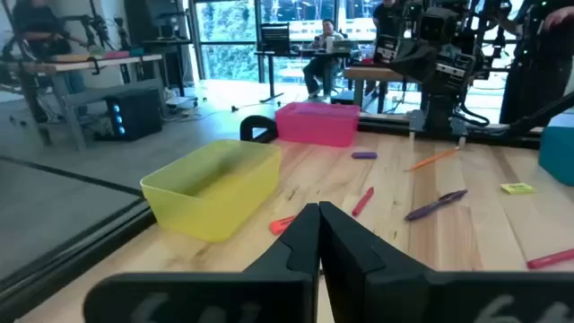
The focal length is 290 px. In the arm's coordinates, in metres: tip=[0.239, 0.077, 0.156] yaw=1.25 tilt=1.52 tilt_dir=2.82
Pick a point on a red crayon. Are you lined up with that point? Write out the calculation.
Red crayon: at (357, 210)
Going straight down, the gripper lands: below the picture
Error right in the picture ~ 0.084 m
Error up in the picture ~ 0.265 m
Picture right, in the arm's axes = (cos(yaw), sin(yaw)) = (cos(1.25), sin(1.25)) = (0.315, 0.949)
Picture up, in the arm's axes = (-sin(yaw), cos(yaw)) = (-0.949, 0.315)
Move = error right * picture right + error up * picture up = 0.084 * (0.315, 0.949) + 0.265 * (-0.949, 0.315) = (-0.225, 0.163) m
Goal = tip + move = (0.239, 0.077) + (-0.225, 0.163) = (0.014, 0.240) m
Length of the move = sqrt((-0.225)**2 + 0.163**2) = 0.278 m
Lined up (within 0.02 m)? 0.278 >= 0.02, so no
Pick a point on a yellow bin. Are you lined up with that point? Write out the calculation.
Yellow bin: at (208, 189)
Going straight down, the gripper lands: below the picture
Error right in the picture ~ -0.146 m
Error up in the picture ~ 0.328 m
Picture right, in the arm's axes = (cos(yaw), sin(yaw)) = (cos(1.25), sin(1.25)) = (0.315, 0.949)
Picture up, in the arm's axes = (-sin(yaw), cos(yaw)) = (-0.949, 0.315)
Move = error right * picture right + error up * picture up = -0.146 * (0.315, 0.949) + 0.328 * (-0.949, 0.315) = (-0.357, -0.035) m
Goal = tip + move = (0.239, 0.077) + (-0.357, -0.035) = (-0.118, 0.042) m
Length of the move = sqrt((-0.357)**2 + (-0.035)**2) = 0.359 m
Lined up (within 0.02 m)? 0.359 >= 0.02, so no
